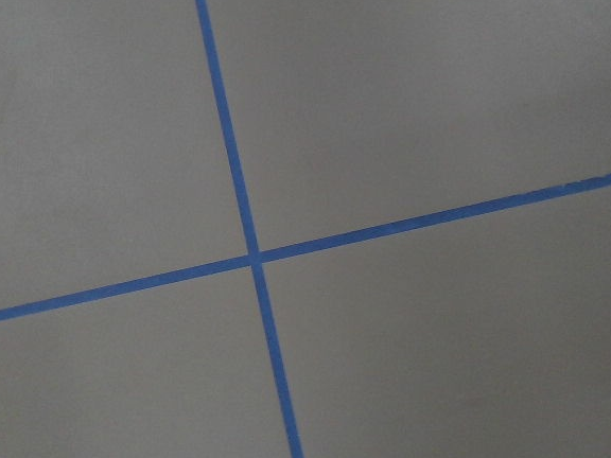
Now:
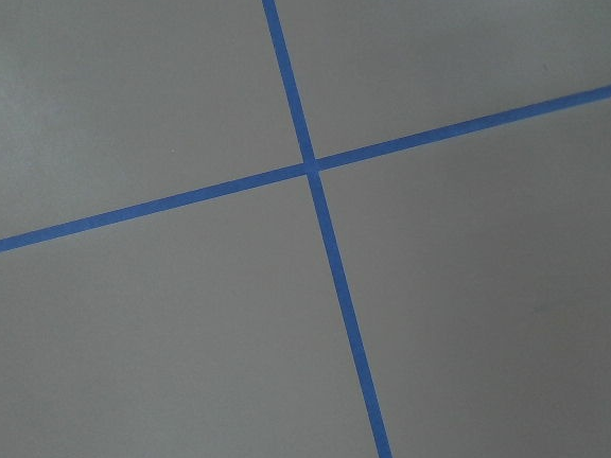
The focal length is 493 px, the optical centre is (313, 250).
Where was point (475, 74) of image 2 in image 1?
[414, 175]
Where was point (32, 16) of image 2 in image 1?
[15, 113]
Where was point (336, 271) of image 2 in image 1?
[274, 359]
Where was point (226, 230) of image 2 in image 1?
[174, 316]
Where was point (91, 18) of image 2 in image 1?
[66, 116]
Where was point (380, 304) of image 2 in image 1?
[313, 393]
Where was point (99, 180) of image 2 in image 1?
[63, 265]
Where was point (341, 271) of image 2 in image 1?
[278, 360]
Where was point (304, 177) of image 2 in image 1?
[249, 268]
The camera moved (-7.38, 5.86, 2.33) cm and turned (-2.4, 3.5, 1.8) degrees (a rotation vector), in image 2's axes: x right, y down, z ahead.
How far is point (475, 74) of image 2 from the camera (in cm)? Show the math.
Match in image 1: (414, 175)
Lens distortion: small
Without the rotation = (414, 175) rotated by (2.4, -3.5, -1.8) degrees = (381, 152)
Disparity in x = 381 - 475 = -94 px
Pixels from centre = 381 - 313 = 68 px
Depth = (focal length * move right - pixels from centre * move ahead) / disparity = (493 * (-7.38) - 68 * 2.33) / (-94) = (-3638.34 - 158.44) / (-94) = -3796.78 / (-94) = 40.4 cm
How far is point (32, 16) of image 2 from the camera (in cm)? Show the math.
Match in image 1: (15, 113)
Lens distortion: small
Without the rotation = (15, 113) rotated by (2.4, -3.5, -1.8) degrees = (-37, 95)
Disparity in y = 95 - 16 = 79 px
Pixels from centre = 95 - 250 = -155 px
Depth = (focal length * move down - pixels from centre * move ahead) / disparity = (493 * 5.86 - (-155) * 2.33) / 79 = (2888.98 - (-361.15)) / 79 = 3250.13 / 79 = 41.1 cm
